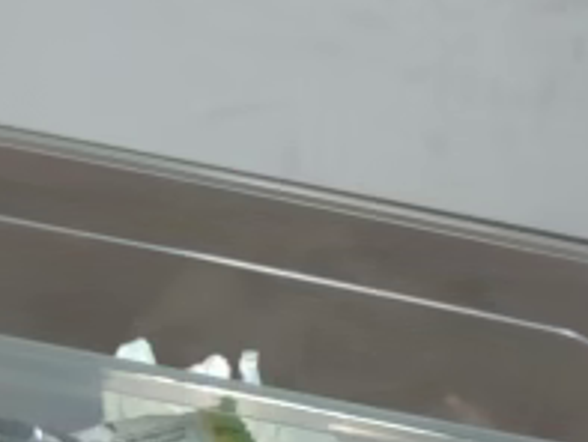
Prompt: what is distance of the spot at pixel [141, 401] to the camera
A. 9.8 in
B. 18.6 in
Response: A

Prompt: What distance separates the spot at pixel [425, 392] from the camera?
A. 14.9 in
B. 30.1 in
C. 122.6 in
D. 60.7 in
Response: A

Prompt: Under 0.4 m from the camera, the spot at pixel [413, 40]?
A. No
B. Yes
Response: A

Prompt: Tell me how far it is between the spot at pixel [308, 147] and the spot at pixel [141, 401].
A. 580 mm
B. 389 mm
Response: B

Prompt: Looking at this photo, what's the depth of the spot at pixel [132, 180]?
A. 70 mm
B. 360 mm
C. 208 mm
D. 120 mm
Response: B

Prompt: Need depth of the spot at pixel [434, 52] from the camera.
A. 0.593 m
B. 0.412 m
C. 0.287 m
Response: A

